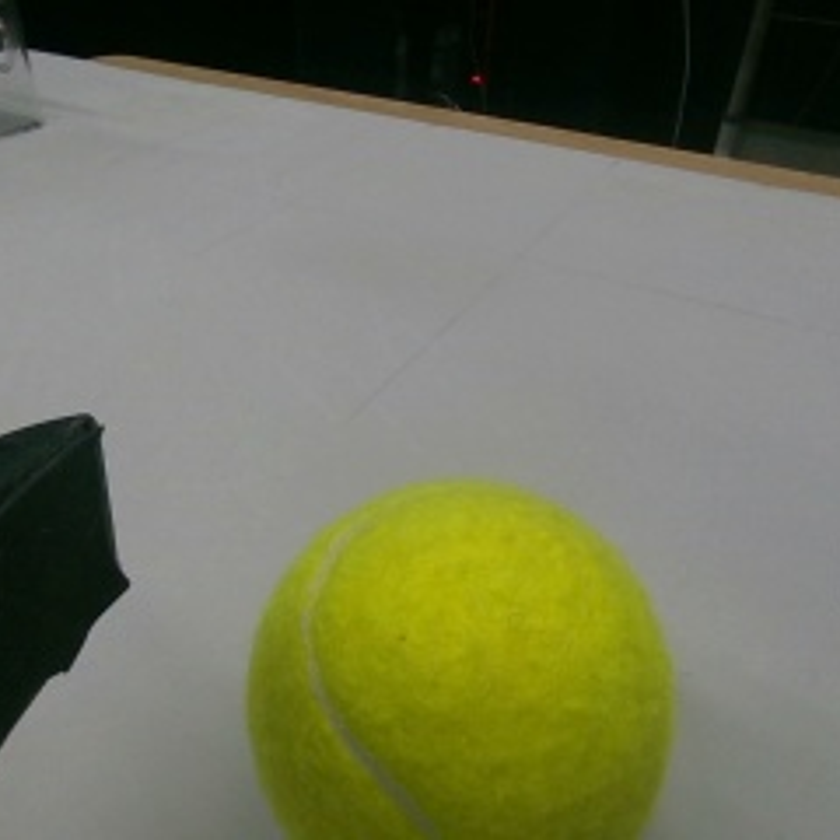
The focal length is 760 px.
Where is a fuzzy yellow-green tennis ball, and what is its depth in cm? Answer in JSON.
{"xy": [463, 670], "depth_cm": 9.2}
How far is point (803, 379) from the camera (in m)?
0.256
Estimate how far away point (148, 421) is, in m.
0.231
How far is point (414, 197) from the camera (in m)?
0.379
